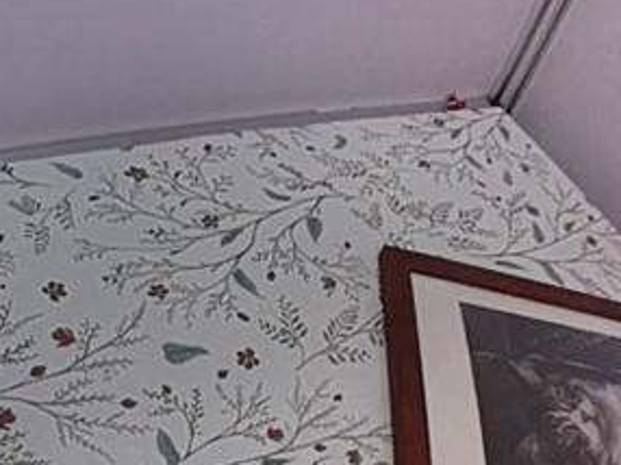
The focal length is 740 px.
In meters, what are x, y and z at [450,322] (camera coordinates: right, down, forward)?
(0.112, 0.070, 0.581)

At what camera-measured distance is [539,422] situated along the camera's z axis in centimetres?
53.9

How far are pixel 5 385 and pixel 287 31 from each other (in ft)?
1.342

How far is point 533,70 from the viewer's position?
2.974ft

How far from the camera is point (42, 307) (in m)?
0.477

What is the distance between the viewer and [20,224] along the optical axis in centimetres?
52.2

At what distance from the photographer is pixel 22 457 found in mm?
397

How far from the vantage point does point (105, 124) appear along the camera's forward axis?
0.621 metres

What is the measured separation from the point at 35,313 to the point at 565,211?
22.13 inches

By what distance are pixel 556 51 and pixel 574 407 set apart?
19.13 inches

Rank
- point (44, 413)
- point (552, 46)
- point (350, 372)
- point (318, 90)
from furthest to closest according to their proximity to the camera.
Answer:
point (552, 46) > point (318, 90) > point (350, 372) > point (44, 413)

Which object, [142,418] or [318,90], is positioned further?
[318,90]

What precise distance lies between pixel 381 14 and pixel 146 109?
0.837ft

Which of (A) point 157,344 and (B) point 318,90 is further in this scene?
(B) point 318,90

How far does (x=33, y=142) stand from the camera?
1.924 ft

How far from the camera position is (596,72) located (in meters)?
0.836

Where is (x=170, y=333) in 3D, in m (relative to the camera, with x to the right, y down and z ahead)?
(-0.096, 0.069, 0.498)

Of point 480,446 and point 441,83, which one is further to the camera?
point 441,83

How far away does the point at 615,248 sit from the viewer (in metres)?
0.765

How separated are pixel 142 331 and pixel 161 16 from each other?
0.851ft

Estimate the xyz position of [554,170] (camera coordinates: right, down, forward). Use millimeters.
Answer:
(286, -72, 834)

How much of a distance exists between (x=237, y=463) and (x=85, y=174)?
272 millimetres

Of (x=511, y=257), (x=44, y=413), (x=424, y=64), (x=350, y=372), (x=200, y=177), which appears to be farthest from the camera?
(x=424, y=64)
